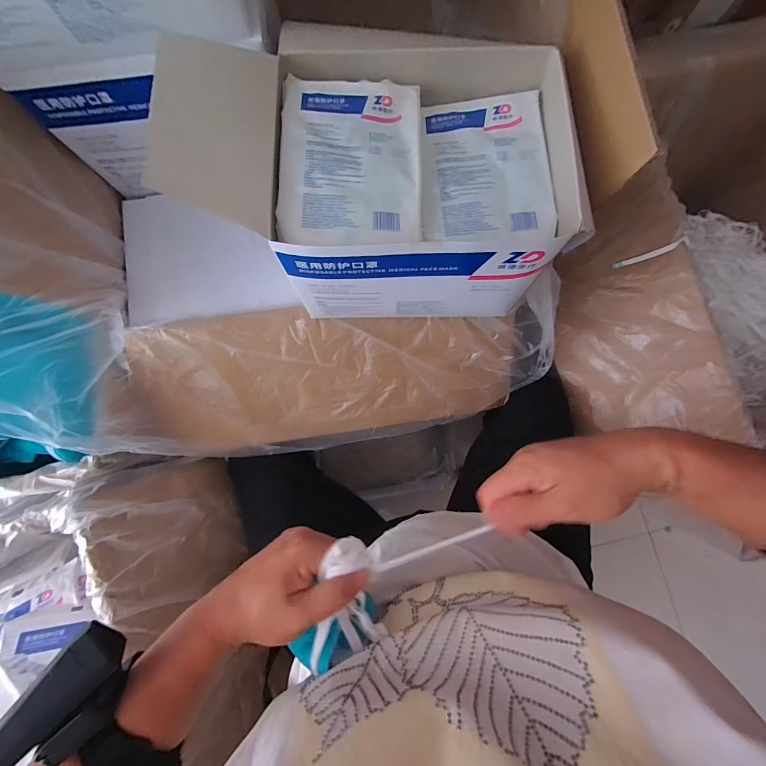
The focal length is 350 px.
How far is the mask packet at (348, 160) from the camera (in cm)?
32.4
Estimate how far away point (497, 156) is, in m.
0.330
